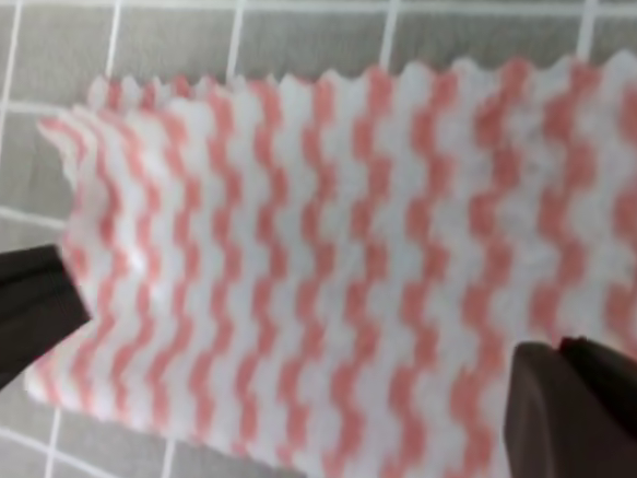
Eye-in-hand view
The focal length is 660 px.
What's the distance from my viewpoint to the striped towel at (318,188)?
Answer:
The striped towel at (318,188) sits about 18.1 cm away.
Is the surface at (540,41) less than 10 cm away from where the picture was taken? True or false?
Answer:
False.
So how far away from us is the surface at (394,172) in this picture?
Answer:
About 17.3 cm.
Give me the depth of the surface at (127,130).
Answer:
It's 20.9 cm away.
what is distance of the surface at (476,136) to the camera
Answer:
Roughly 16.5 cm.
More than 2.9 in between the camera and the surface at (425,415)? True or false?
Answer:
True.
